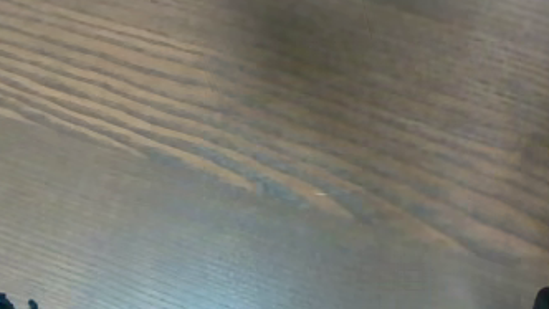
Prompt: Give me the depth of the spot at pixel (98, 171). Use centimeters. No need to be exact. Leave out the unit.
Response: 35

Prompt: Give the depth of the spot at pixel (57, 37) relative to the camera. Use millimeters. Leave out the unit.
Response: 357

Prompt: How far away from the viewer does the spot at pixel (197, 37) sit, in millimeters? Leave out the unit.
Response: 358

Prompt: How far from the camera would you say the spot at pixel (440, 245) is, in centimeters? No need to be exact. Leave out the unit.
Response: 34

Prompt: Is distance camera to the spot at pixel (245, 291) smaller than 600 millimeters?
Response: Yes

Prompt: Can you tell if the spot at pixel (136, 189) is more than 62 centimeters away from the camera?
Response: No

